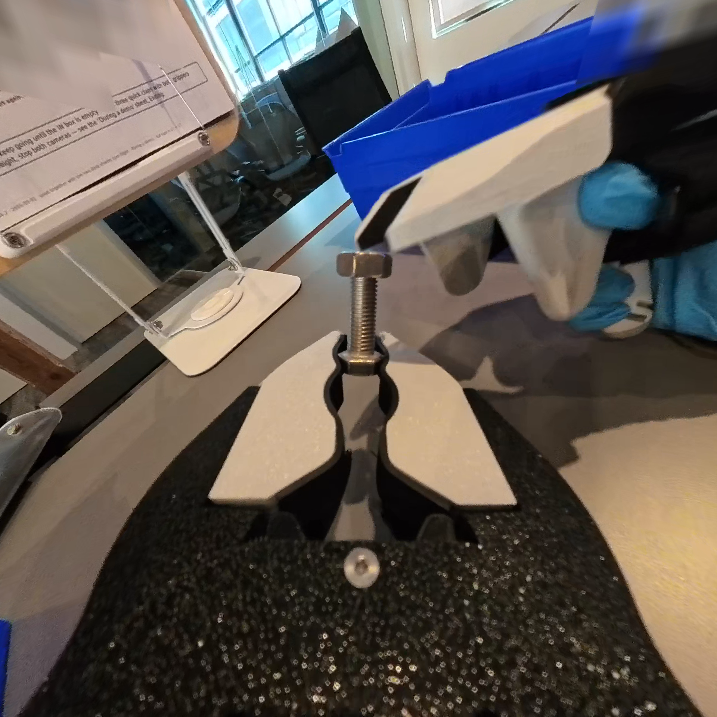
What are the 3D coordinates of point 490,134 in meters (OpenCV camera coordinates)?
(0.098, -0.167, 0.224)

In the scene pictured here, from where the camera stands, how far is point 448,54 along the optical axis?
3.226 meters

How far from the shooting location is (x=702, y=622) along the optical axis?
3.77 inches

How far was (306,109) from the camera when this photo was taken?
132.2 centimetres

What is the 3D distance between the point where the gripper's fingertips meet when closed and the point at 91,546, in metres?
0.239

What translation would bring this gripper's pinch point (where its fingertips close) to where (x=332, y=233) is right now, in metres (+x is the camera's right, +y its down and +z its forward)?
(-0.039, -0.174, 0.296)

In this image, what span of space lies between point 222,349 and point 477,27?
4394 millimetres

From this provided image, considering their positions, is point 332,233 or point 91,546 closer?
point 91,546

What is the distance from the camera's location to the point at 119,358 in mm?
410

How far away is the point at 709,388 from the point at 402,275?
0.727 feet

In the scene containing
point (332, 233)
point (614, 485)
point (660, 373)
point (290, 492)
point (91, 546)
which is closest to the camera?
point (290, 492)

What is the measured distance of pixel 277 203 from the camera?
336.8 cm

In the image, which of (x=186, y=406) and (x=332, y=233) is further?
(x=332, y=233)

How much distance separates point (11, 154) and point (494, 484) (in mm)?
398

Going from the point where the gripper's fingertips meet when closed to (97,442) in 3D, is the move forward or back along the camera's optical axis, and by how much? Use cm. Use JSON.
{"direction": "forward", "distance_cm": 14.8}

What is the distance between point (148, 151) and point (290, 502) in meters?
0.380

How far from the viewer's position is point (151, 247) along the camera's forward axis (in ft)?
10.740

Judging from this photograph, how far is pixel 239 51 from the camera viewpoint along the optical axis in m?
4.635

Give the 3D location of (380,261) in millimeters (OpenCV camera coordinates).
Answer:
(7, -31, 96)

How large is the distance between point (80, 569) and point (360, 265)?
268 millimetres

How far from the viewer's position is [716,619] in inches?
3.75

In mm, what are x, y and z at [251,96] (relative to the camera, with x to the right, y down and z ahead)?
(-1320, -3248, 3724)

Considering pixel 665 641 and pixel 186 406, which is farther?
pixel 186 406

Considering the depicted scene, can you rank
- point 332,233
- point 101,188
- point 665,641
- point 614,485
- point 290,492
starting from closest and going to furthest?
1. point 290,492
2. point 665,641
3. point 614,485
4. point 101,188
5. point 332,233

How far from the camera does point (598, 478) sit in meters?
0.131

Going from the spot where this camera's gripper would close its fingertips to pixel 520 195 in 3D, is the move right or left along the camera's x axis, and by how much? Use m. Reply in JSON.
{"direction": "right", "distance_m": 0.041}
